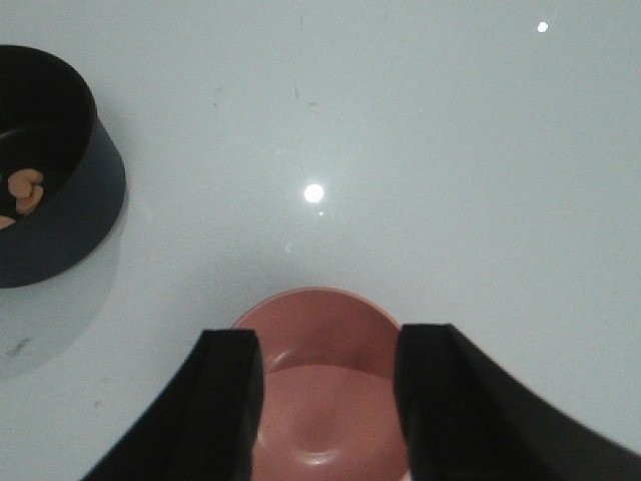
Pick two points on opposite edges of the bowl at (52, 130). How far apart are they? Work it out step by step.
Actual size ≈ 16.0 cm
Opposite edges: (62, 60), (62, 271)
Size in the image = 271 - 60 = 211 px
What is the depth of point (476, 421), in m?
0.08
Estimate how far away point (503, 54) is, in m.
0.51
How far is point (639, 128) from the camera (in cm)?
46.7
